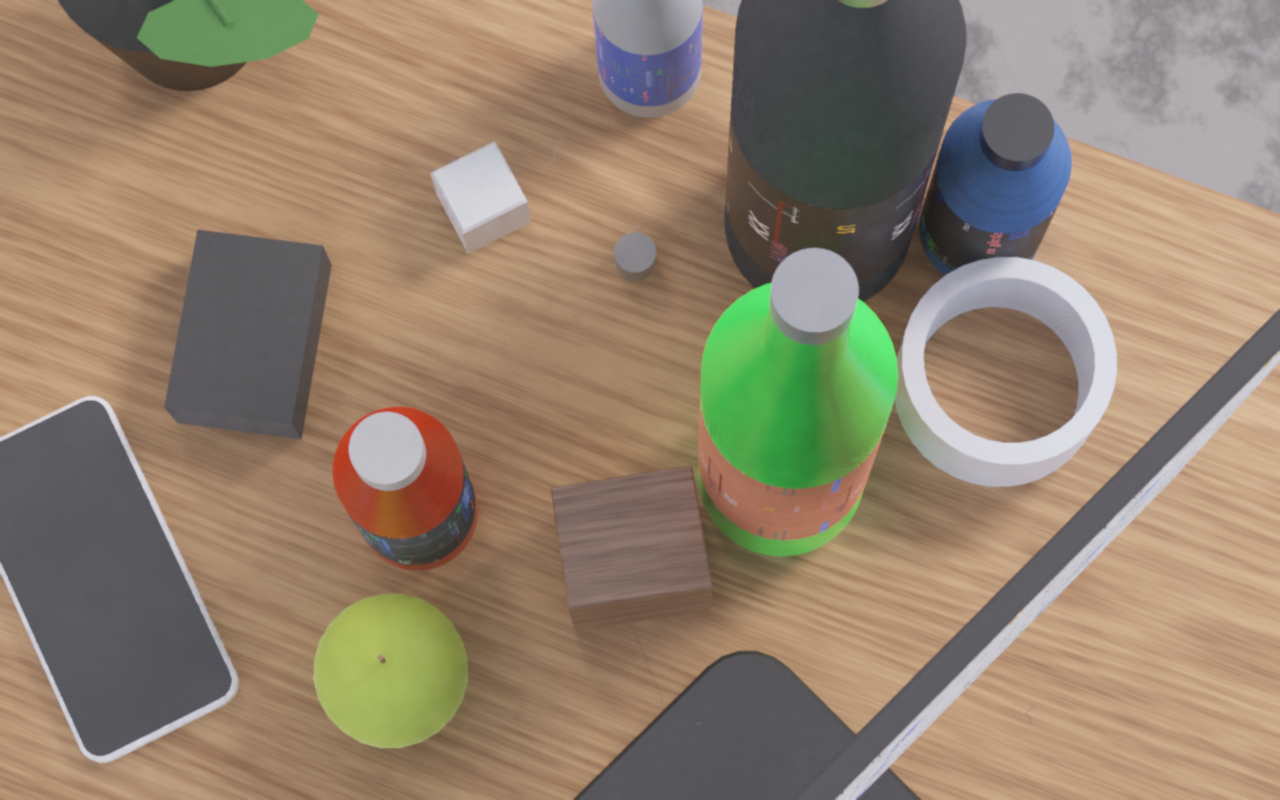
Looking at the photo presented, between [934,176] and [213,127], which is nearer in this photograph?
[934,176]

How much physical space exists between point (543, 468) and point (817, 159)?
252 millimetres

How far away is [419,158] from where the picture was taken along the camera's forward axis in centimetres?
119.8

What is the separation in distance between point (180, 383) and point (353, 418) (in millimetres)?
81

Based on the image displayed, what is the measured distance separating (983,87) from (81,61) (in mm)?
1076

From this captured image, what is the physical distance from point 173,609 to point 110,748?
0.221ft

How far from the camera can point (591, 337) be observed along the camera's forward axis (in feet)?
3.857

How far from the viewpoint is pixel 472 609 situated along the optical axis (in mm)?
1146

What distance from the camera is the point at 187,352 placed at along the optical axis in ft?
3.755

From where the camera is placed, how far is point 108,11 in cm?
112.5

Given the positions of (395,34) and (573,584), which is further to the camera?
(395,34)

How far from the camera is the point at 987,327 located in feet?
3.851

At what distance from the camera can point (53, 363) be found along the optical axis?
117.6 cm

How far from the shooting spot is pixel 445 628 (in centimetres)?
109.7

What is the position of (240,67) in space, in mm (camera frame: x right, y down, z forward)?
(-191, -159, 1207)

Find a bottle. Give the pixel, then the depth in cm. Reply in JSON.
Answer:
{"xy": [793, 407], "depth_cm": 93.8}

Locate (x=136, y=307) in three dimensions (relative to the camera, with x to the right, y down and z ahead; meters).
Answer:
(-0.235, -0.043, 1.182)
